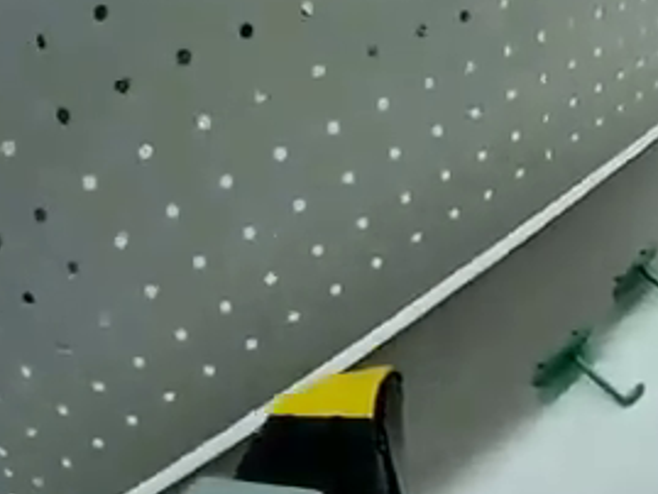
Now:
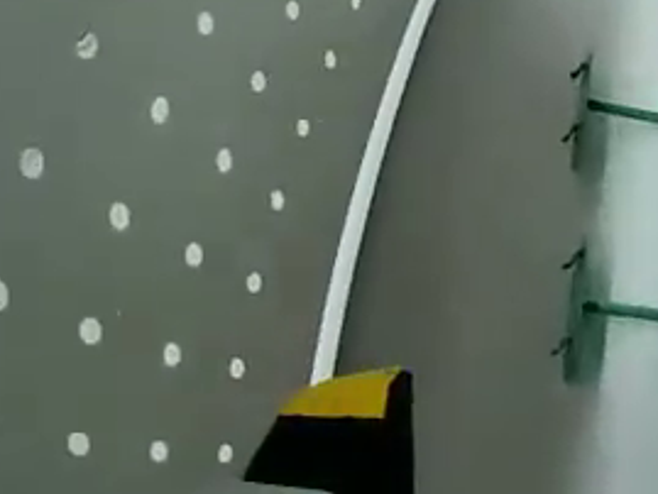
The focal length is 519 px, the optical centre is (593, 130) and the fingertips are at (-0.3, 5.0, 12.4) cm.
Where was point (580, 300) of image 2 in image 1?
[571, 353]
